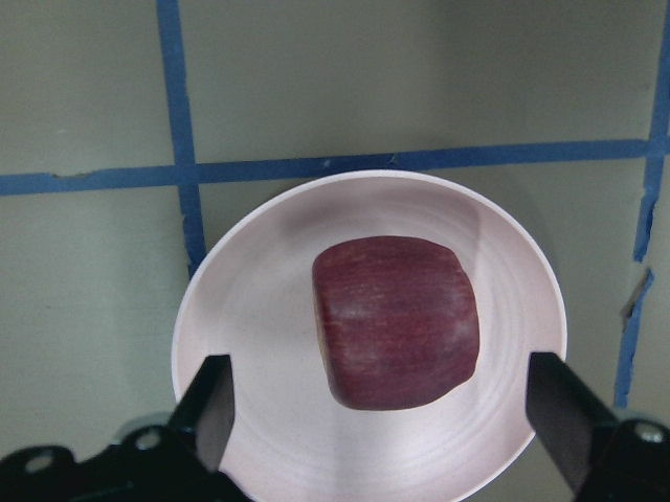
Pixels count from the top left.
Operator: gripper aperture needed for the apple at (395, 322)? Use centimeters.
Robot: 6.3
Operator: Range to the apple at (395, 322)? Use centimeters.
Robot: 18.4
